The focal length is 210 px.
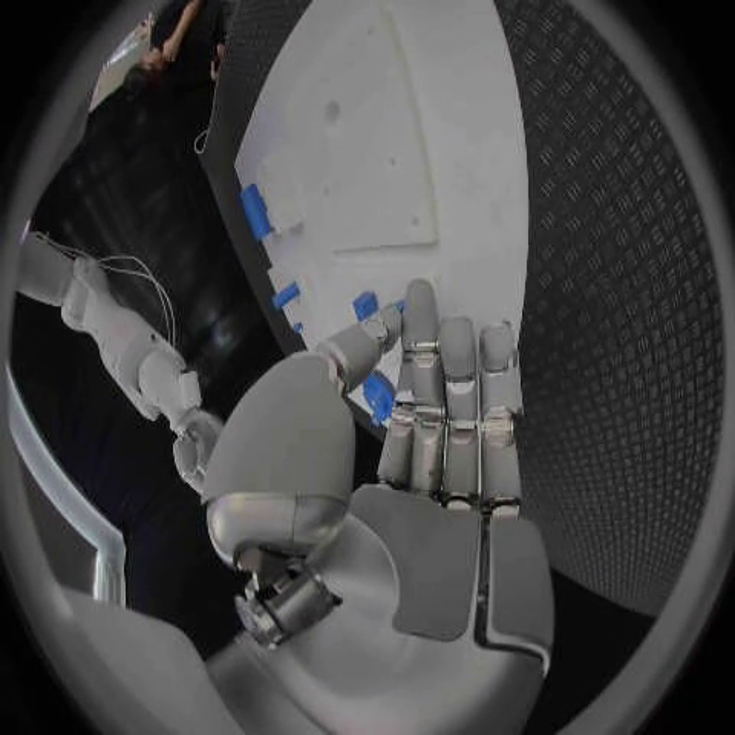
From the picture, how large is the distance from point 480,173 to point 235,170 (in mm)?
423

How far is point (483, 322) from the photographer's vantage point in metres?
0.116

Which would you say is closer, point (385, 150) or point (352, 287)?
point (385, 150)

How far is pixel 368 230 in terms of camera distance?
133 millimetres

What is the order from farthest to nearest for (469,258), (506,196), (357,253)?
(357,253) → (469,258) → (506,196)

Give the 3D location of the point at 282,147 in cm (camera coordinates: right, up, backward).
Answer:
(-8.5, 17.1, -14.7)

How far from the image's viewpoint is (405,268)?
13.7 cm

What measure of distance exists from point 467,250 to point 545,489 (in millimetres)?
182

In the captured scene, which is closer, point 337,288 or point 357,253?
point 357,253

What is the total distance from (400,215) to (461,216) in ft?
0.119

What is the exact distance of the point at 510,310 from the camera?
10.0 centimetres

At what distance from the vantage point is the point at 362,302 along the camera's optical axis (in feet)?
0.521

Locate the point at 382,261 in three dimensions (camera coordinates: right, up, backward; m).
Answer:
(0.009, 0.064, -0.149)

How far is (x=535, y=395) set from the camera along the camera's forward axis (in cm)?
11.4

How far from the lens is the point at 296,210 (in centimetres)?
18.3

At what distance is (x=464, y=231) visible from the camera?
0.097 metres

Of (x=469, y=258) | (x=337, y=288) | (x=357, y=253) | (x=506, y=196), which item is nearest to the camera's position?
(x=506, y=196)

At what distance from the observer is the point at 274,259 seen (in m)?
0.304

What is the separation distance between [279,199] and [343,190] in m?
0.108

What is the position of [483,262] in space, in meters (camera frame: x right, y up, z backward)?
(0.062, 0.046, -0.098)

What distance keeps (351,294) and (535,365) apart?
6.39 inches

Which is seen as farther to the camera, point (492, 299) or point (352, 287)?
point (352, 287)

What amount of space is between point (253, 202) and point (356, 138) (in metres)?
0.181
